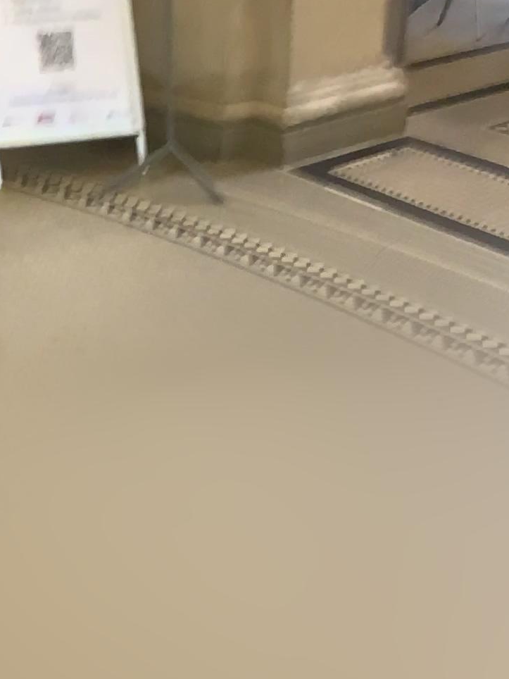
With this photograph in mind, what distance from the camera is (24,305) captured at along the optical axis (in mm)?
3624

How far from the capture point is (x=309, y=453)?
113 inches

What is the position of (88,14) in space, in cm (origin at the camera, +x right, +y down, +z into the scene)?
(-68, -130, 468)

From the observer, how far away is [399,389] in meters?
3.16

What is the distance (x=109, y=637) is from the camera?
88.2 inches

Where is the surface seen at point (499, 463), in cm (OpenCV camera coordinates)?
(61, 31, 283)

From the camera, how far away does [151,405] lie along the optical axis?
307 cm

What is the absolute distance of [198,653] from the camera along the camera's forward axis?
2208mm

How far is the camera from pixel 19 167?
4.78 metres

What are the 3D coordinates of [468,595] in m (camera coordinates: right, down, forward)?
(0.45, 0.54, 2.38)

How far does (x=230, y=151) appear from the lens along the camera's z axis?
4877mm

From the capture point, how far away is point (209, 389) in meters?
3.15
